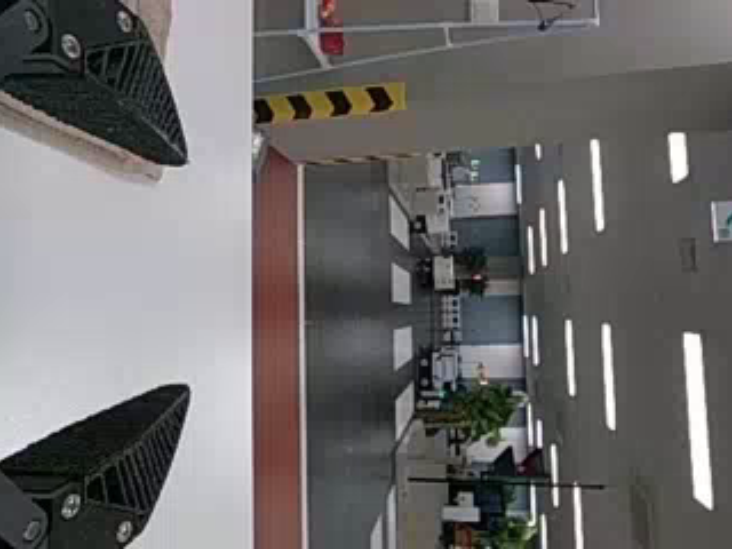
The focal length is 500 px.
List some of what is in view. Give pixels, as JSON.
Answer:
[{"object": "towel", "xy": [69, 131]}]

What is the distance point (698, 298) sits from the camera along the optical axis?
138.91 inches

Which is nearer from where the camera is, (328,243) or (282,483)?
(282,483)

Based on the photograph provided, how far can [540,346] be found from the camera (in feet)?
30.38

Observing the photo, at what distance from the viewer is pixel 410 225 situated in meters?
9.07

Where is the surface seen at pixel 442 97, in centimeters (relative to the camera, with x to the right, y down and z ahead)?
(33.8, -78.2, 217.5)

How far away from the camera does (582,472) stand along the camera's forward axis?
305.02 inches

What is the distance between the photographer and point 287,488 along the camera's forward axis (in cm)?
294.2

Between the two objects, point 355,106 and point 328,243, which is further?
point 328,243

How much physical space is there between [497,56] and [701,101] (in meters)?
1.01

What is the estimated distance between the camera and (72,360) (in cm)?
33.0

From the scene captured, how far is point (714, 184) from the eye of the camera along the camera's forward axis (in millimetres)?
3234

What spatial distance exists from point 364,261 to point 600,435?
13.667 feet

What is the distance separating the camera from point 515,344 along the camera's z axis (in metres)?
10.15

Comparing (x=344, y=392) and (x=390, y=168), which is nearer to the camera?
(x=344, y=392)

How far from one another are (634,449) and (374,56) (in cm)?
493.9

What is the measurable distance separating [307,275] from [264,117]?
131.0cm

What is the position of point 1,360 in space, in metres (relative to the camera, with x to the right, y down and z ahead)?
(-0.205, 0.048, 0.282)
